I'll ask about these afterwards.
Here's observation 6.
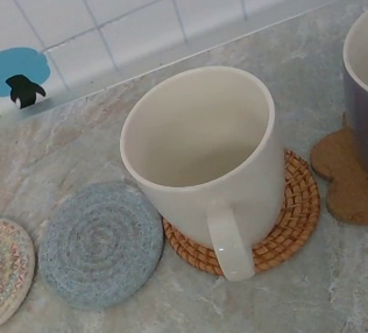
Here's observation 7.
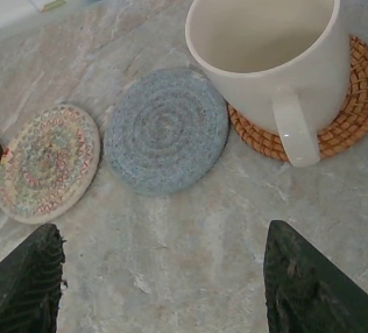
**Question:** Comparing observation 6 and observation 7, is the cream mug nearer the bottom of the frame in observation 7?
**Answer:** no

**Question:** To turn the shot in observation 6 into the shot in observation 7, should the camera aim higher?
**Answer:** no

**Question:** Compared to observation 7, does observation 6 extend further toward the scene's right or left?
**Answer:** right

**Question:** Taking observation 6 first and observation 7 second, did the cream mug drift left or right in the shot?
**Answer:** right

